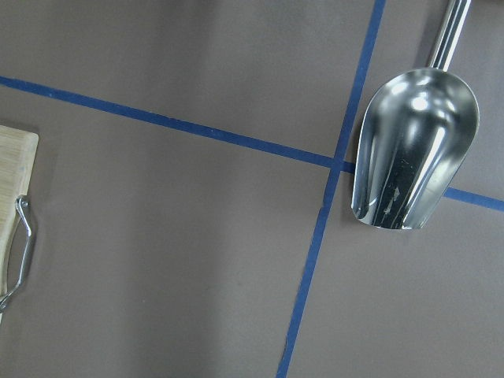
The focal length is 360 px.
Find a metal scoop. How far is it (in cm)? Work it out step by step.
Position in the image: (413, 150)
Endpoints: (377, 92), (473, 139)
Apparent size = sqrt((473 - 377)^2 + (139 - 92)^2) = 107 px
True size: about 9.1 cm
Distance = focal length * true size / apparent size = 360 * 9.1 / 107 = 30.6 cm
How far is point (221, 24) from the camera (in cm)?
34.8
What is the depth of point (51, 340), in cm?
36.4
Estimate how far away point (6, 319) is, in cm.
36.3
